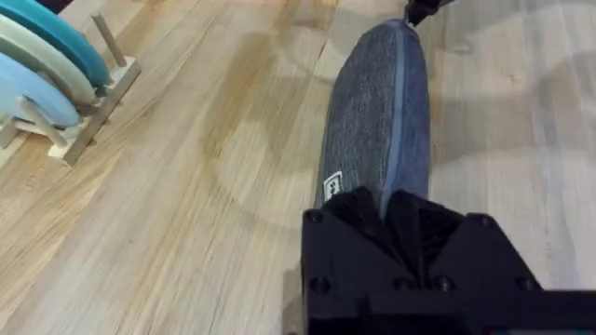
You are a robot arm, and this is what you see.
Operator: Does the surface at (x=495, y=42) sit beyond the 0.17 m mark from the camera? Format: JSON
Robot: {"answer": true}
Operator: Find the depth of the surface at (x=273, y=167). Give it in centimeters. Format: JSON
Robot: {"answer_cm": 30.1}
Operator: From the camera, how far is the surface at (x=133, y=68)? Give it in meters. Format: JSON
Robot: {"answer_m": 0.346}
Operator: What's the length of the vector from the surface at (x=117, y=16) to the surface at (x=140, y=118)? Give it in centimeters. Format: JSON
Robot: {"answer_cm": 17.0}
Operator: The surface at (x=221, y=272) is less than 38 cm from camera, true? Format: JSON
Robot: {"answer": true}
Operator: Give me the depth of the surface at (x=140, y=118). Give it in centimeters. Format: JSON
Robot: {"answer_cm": 32.5}
